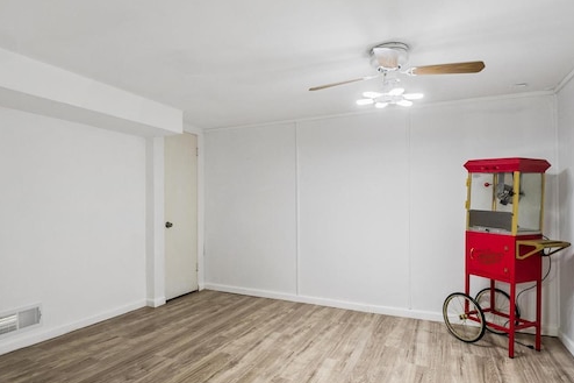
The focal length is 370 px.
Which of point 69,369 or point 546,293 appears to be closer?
point 69,369

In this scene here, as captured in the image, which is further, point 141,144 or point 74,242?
point 141,144

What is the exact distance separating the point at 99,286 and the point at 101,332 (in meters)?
0.55

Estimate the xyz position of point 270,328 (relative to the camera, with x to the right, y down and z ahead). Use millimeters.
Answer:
(-189, 1477, 3881)

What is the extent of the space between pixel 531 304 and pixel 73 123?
507 centimetres

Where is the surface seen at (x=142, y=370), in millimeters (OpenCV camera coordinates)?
(-1171, 1445, 2808)

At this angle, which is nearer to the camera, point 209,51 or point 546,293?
point 209,51

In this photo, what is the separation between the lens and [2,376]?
261 cm

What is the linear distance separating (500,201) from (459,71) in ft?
5.52

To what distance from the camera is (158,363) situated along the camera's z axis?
2.94m

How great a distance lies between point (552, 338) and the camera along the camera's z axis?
12.3ft

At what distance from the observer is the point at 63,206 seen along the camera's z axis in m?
3.57

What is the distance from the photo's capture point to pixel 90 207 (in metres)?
3.87

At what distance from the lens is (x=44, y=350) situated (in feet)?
10.2

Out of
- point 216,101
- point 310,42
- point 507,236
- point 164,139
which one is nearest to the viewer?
point 310,42

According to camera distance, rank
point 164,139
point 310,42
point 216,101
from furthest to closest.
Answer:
1. point 164,139
2. point 216,101
3. point 310,42

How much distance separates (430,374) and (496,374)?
505 mm

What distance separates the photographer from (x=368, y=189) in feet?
15.1

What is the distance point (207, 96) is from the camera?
12.5 ft

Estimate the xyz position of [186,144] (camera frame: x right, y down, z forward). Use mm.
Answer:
(-1480, -676, 5287)

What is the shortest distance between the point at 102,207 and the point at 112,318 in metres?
1.29

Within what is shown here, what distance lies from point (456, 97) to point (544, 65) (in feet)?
3.09

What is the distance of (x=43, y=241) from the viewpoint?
337cm
